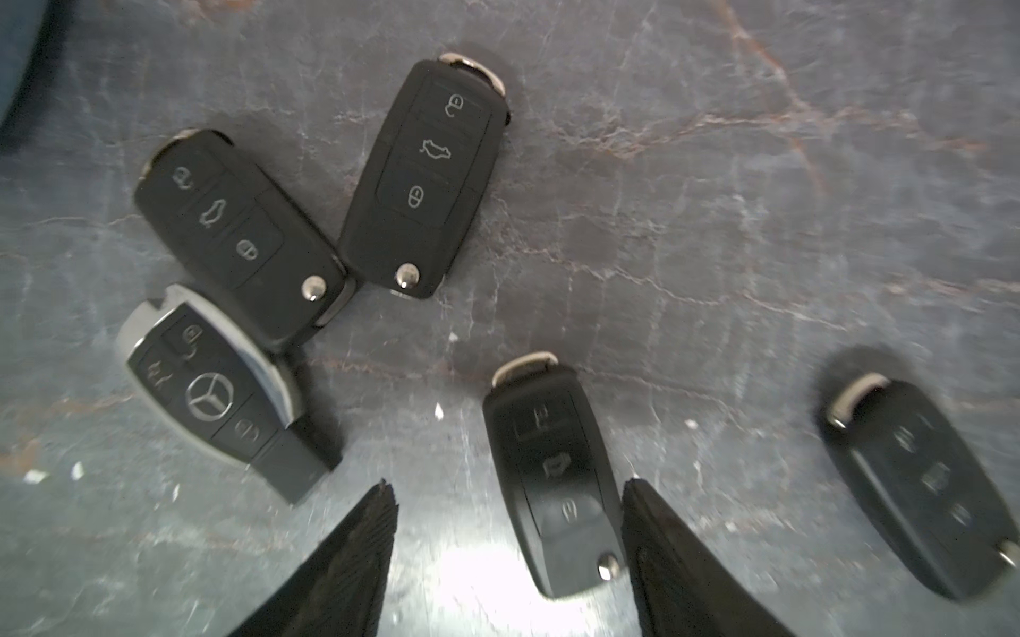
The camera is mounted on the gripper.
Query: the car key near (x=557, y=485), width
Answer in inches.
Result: Maybe 1.3 in.
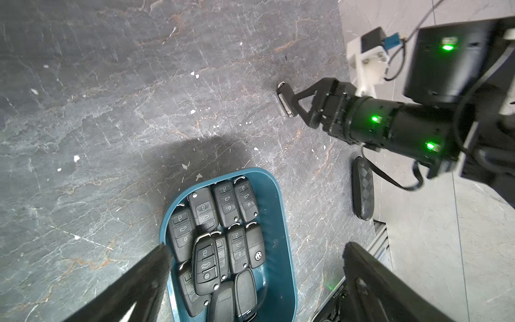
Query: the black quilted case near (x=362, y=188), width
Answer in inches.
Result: Maybe 2.3 in.
